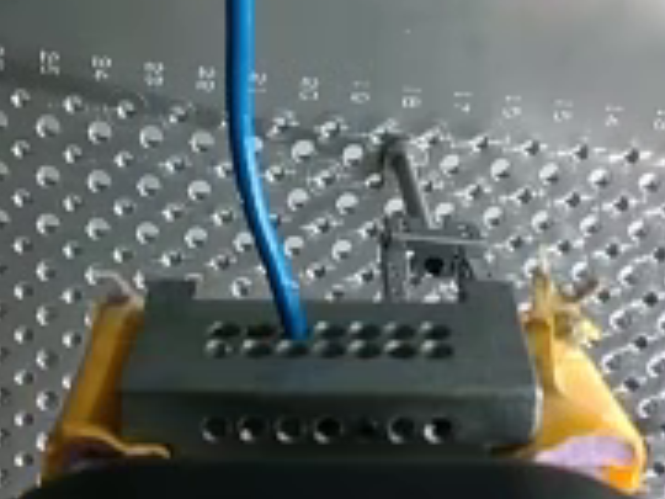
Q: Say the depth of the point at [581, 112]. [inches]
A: About 18.2 in.
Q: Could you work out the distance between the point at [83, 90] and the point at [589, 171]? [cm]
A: About 21.4 cm.
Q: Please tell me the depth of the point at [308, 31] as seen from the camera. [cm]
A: About 45.2 cm.
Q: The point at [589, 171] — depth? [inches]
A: About 18.6 in.
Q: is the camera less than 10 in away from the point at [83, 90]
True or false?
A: False.
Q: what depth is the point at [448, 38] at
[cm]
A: About 45.3 cm.
